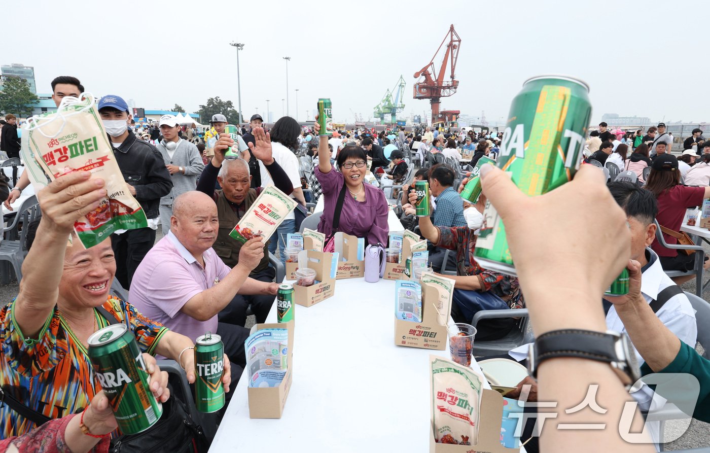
Longest visible extent of the cardboard carry box @ (272, 394)? Answer: 205mm
whats closer to the camera the snack food package @ (81, 154) or the man wearing white cap @ (177, 166) Answer: the snack food package
How broad is the snack food package @ (81, 154)? Answer: 140mm
